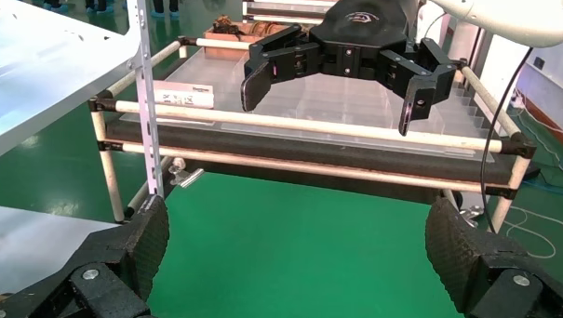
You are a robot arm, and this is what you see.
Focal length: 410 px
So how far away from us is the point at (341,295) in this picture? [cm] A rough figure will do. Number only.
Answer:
58
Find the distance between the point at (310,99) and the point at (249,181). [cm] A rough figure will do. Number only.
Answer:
48
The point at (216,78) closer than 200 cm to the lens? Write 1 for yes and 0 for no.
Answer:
1
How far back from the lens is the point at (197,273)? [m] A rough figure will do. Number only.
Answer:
0.59
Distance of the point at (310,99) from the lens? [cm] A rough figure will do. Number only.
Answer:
121
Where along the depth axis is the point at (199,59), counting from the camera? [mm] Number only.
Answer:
1412
